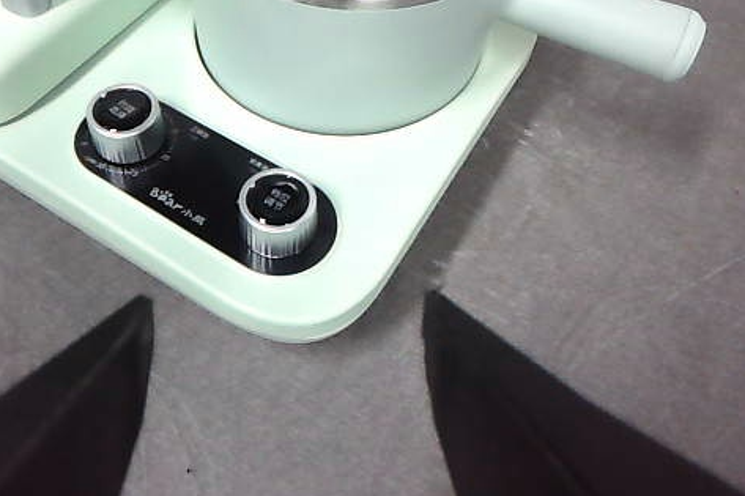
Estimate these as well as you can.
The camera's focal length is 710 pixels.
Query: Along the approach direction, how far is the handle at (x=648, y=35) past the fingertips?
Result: 19.1 cm
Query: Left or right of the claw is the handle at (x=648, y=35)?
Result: right
